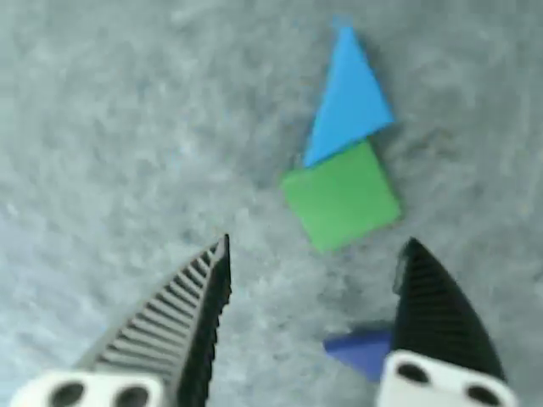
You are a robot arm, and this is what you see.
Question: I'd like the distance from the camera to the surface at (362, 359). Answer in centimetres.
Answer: 16.4 centimetres.

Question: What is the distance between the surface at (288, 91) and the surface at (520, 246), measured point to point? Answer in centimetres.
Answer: 11.1 centimetres.

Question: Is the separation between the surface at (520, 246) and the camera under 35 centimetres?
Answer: Yes.

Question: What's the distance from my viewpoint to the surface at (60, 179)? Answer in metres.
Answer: 0.140 metres.

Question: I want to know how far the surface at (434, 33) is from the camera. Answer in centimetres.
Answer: 12.2 centimetres.

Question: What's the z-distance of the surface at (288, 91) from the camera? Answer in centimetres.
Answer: 12.8 centimetres.

